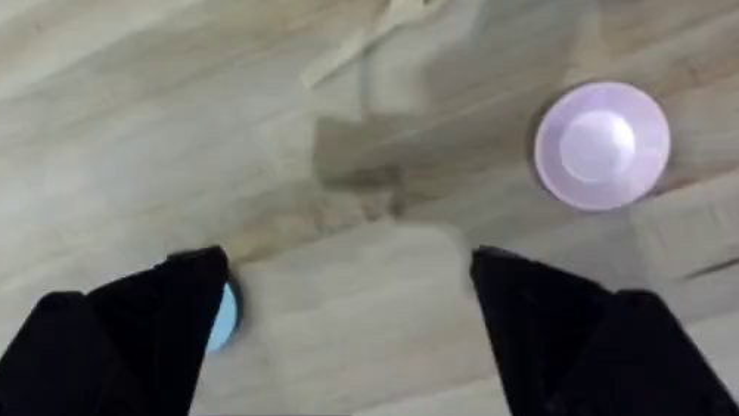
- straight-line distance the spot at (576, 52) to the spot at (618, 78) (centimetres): 3.1
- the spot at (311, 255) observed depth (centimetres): 39.4
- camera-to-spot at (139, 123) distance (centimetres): 38.9
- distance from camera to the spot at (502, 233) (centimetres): 37.5
